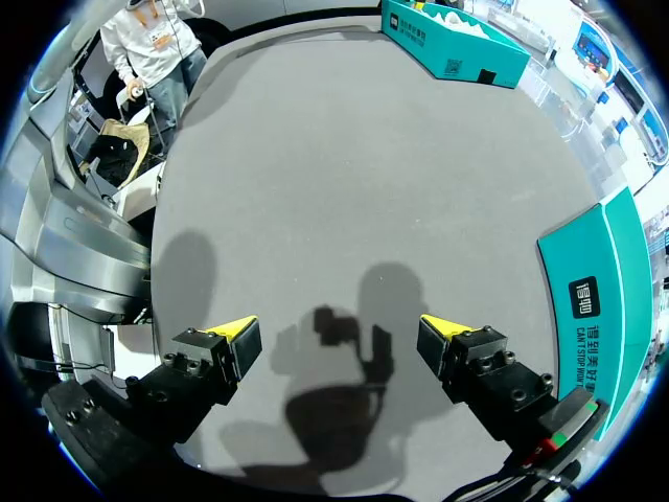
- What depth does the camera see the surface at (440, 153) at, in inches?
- 11.8in.
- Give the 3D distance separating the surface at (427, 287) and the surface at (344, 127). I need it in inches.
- 10.6in.
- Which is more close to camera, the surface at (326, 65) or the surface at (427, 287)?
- The surface at (427, 287).
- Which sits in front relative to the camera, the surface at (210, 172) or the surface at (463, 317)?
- The surface at (463, 317).
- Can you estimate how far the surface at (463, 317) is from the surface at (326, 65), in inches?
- 22.2in.
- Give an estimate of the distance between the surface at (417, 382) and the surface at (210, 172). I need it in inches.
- 17.0in.
